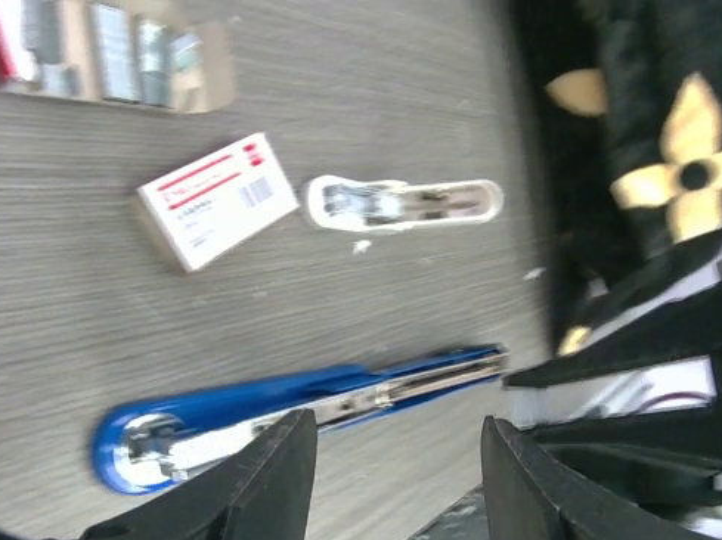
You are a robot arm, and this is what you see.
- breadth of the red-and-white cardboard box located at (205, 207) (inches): 1.5
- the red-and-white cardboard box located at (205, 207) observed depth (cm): 24.2
